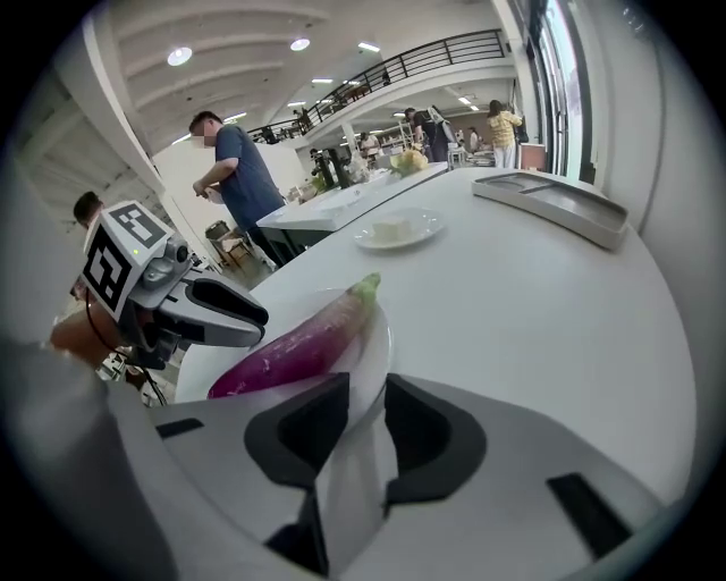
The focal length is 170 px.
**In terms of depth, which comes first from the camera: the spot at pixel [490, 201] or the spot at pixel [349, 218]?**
the spot at pixel [490, 201]

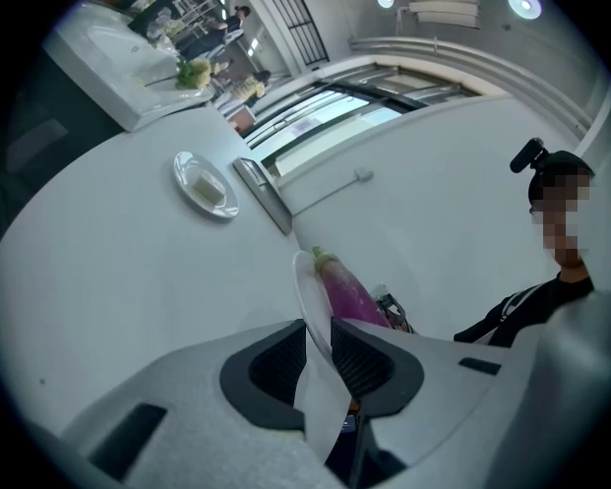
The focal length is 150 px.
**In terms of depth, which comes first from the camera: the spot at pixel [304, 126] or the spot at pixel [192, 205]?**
the spot at pixel [192, 205]

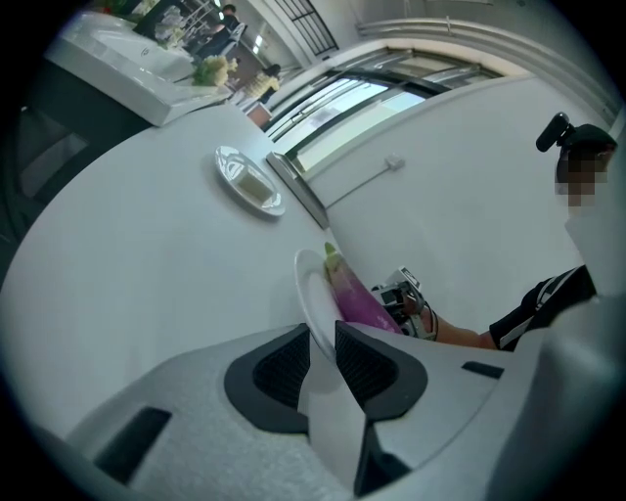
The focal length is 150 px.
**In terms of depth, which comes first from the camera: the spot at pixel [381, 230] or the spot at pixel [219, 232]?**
the spot at pixel [219, 232]

